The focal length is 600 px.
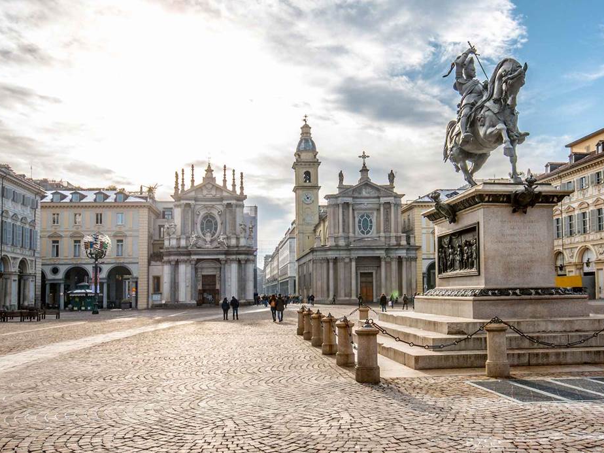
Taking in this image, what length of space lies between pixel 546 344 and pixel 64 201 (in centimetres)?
6656

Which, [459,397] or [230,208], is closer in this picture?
[459,397]

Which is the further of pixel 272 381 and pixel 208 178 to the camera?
pixel 208 178

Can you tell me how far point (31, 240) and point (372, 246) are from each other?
126ft

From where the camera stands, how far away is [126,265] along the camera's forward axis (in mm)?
69447

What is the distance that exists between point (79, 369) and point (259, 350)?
518cm

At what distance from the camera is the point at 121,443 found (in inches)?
260

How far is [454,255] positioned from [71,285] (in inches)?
2488

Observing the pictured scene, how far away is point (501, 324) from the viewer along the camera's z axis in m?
10.1

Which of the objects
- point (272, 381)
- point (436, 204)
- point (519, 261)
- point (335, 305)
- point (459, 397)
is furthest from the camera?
point (335, 305)

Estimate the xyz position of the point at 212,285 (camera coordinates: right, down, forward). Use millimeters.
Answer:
(-10617, 7032, 71071)

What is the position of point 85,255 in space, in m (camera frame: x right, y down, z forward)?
(-24.29, 3.24, 67.72)

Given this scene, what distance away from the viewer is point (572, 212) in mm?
51131

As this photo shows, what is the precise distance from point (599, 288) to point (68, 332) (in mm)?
39195

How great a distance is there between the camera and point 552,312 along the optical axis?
40.8 feet

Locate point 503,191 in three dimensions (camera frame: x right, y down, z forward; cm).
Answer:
(426, -73, 1270)

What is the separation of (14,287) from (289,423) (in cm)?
5185

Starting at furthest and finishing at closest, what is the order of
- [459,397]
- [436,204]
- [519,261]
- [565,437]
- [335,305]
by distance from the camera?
[335,305] > [436,204] > [519,261] > [459,397] > [565,437]

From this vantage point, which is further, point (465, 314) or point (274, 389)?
point (465, 314)

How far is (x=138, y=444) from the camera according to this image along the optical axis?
258 inches

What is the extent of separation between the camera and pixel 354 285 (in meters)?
73.8

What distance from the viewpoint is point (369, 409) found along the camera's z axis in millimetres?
8010

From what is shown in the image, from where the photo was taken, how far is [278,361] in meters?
13.8
